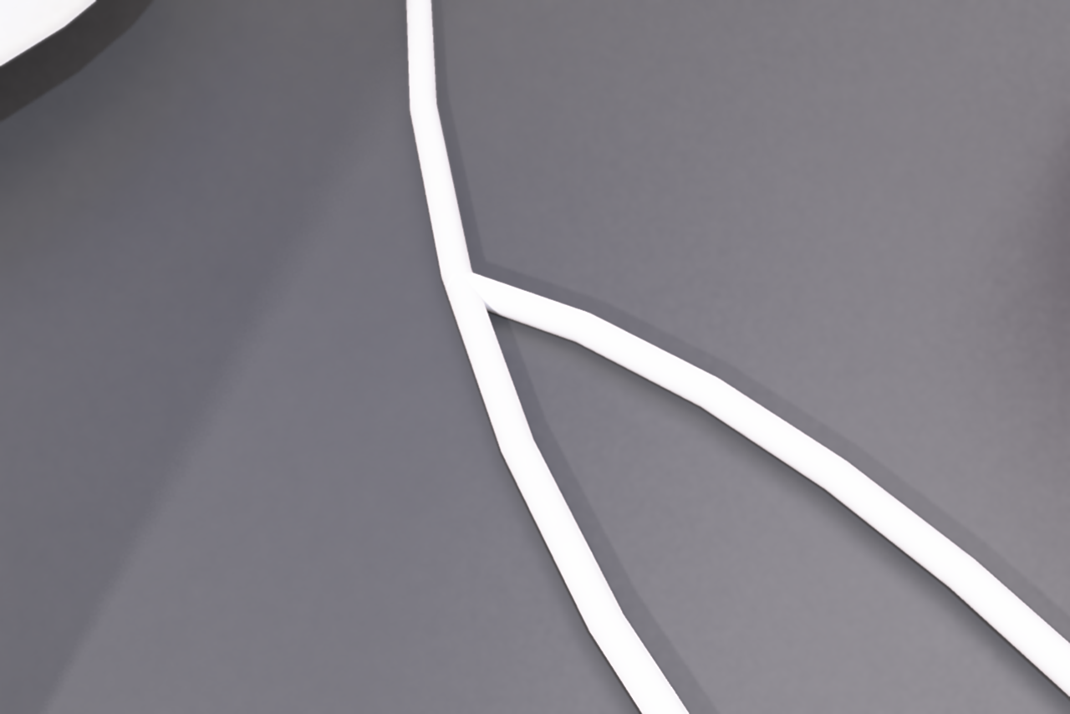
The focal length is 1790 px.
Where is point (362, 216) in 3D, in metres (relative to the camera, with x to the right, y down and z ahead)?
(-0.031, -0.025, 0.326)

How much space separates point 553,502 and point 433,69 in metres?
0.123

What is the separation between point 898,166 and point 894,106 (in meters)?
0.020

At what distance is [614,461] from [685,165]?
0.079 metres

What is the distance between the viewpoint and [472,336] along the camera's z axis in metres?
0.292

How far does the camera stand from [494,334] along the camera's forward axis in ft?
0.967

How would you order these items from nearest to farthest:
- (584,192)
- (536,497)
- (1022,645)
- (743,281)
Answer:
1. (1022,645)
2. (536,497)
3. (743,281)
4. (584,192)

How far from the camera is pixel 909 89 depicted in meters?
0.349

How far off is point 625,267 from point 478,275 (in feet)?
0.087

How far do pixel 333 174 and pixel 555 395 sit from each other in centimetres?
7.5

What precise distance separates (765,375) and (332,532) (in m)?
0.075

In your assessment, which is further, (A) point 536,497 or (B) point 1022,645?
(A) point 536,497

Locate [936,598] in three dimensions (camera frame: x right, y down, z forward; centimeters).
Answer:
(5.7, 3.4, 25.3)

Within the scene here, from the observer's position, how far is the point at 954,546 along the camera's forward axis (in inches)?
9.99

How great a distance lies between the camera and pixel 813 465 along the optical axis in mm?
268

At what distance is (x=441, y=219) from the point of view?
0.316 meters

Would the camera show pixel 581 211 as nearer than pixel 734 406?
No

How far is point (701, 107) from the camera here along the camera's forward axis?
1.140 ft

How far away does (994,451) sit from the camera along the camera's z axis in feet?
0.901

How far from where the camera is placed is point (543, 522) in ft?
0.859

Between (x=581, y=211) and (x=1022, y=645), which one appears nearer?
(x=1022, y=645)

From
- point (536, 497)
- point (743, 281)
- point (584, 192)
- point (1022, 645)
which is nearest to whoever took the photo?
point (1022, 645)

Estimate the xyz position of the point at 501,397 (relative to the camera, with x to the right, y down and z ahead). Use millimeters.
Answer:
(-5, 6, 280)
